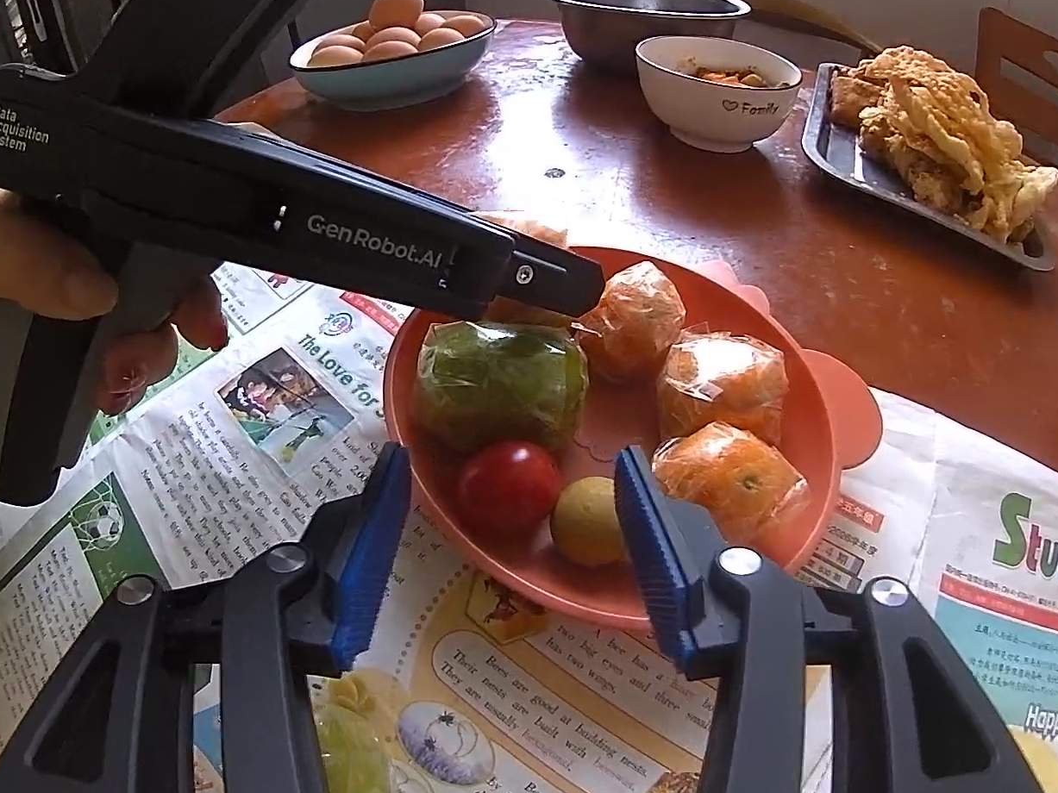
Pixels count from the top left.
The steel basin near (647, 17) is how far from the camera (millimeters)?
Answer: approximately 346 millimeters
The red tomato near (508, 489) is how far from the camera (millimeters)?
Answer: approximately 138 millimeters
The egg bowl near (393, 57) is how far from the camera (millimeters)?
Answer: approximately 373 millimeters
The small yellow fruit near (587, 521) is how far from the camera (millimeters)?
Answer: approximately 137 millimeters
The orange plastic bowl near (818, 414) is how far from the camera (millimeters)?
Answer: approximately 151 millimeters
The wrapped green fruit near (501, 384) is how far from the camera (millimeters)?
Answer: approximately 148 millimeters
